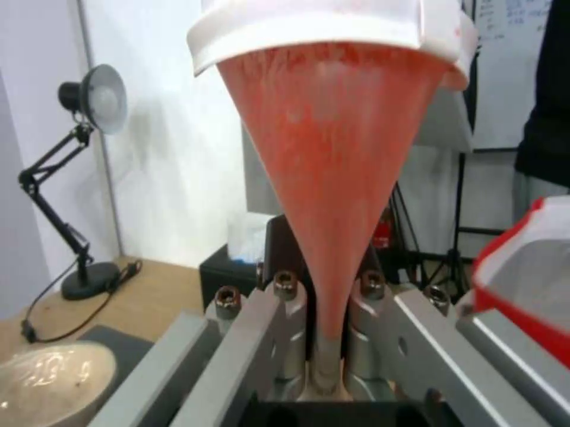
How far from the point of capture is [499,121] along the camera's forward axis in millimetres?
2303

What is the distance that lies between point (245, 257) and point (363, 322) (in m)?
0.614

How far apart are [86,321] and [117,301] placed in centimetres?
8.5

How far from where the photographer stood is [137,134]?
2.944ft

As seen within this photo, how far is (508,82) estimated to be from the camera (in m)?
2.189

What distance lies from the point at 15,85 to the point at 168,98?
2.134 ft

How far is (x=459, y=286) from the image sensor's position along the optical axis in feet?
6.812

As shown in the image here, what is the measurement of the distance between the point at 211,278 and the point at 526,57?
2540mm

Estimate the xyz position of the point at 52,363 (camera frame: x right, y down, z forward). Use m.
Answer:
(-0.404, 0.193, 0.493)

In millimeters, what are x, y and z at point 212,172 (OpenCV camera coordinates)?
(-210, -87, 815)

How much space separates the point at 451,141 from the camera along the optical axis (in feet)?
5.222

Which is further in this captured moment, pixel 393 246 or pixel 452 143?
pixel 393 246

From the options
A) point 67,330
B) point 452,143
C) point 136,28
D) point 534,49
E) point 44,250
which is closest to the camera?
point 67,330

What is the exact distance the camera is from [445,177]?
272.2 centimetres

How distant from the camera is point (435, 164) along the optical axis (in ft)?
8.973

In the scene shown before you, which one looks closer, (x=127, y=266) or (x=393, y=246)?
(x=127, y=266)

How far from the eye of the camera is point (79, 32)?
0.873m

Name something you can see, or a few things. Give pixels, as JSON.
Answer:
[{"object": "cup", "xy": [332, 171]}, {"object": "bag", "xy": [529, 278]}]
